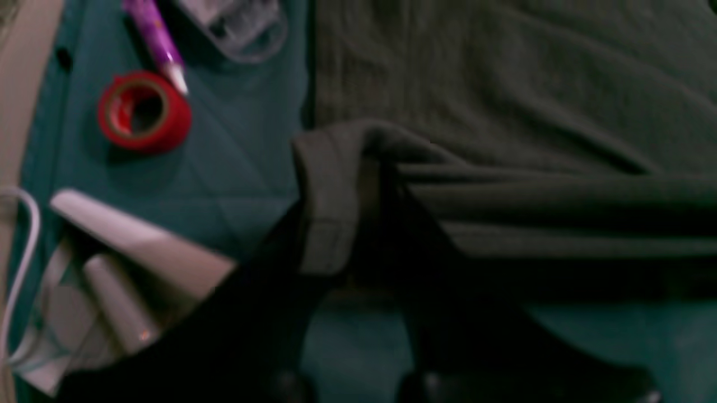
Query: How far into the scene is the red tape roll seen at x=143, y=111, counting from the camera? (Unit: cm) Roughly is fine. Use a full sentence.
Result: From the viewpoint of this photo, the red tape roll seen at x=143, y=111 is 19 cm away.
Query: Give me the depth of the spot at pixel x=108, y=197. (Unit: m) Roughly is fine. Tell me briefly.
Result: The spot at pixel x=108, y=197 sits 0.19 m from the camera.
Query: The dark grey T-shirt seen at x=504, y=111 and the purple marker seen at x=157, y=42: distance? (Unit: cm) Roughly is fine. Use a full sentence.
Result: Measured point to point, the dark grey T-shirt seen at x=504, y=111 and the purple marker seen at x=157, y=42 are 22 cm apart.
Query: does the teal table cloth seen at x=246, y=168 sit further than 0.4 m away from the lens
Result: no
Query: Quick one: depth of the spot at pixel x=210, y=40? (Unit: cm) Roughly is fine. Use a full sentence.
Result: In this image, the depth of the spot at pixel x=210, y=40 is roughly 20 cm.
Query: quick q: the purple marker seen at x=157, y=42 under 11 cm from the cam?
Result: no
